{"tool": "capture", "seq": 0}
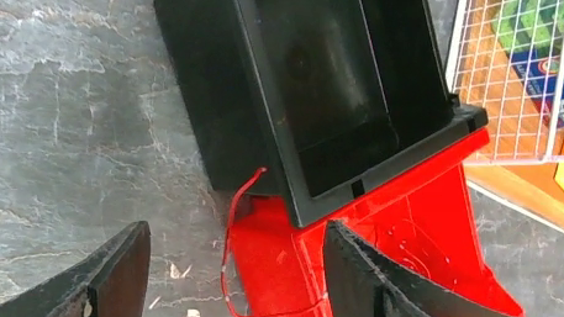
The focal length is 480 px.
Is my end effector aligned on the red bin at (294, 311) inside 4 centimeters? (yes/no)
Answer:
no
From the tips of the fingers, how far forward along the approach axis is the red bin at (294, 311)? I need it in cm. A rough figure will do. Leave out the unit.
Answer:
1
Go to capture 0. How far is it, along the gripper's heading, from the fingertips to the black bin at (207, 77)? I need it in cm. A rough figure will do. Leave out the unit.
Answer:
9
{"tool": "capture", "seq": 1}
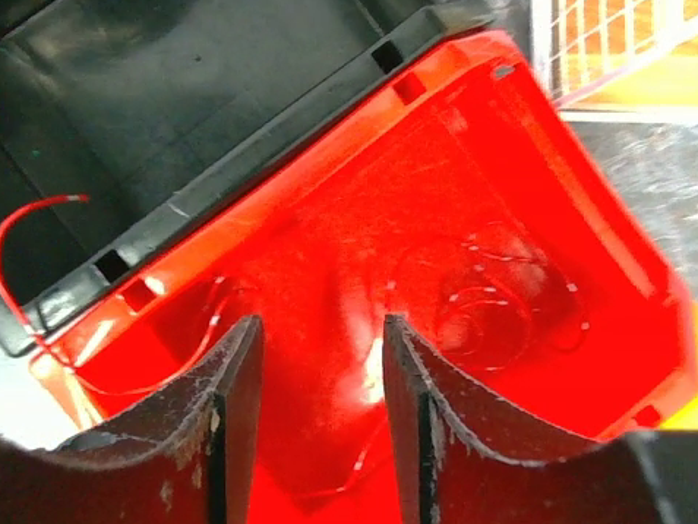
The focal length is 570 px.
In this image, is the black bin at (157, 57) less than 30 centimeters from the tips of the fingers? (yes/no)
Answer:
yes
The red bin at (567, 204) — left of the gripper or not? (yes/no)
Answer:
no
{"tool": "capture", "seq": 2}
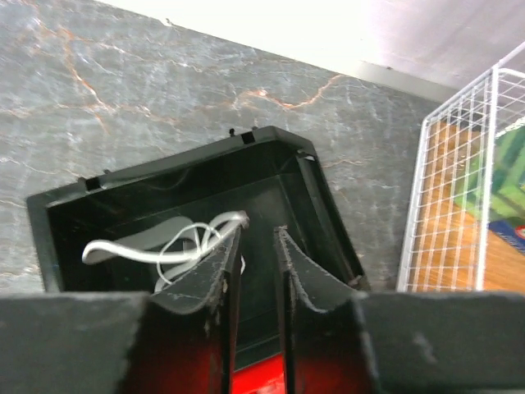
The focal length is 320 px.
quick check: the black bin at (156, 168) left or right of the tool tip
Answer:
left
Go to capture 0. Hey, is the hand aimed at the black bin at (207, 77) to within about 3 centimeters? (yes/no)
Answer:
yes
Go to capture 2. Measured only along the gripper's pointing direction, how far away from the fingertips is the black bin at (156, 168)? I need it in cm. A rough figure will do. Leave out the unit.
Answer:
5
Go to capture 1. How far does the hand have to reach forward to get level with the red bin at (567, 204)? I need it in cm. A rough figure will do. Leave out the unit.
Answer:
6
